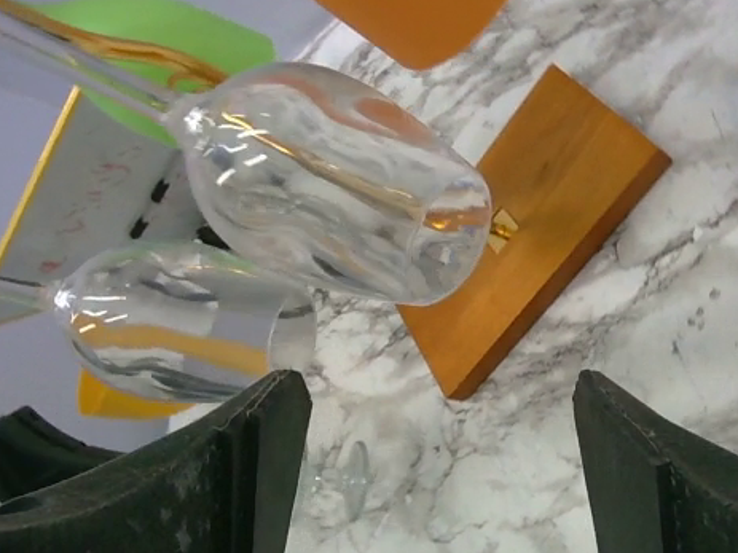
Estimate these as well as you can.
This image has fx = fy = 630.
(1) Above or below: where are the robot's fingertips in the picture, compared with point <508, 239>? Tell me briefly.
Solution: The robot's fingertips appear below point <508, 239> in the picture.
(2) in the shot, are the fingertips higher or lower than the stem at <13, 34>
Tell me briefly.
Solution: In the shot, the fingertips appear lower than the stem at <13, 34>.
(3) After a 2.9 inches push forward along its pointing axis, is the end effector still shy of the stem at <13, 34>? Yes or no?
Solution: yes
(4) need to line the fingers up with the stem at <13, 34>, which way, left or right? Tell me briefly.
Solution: Left, judging by the image.
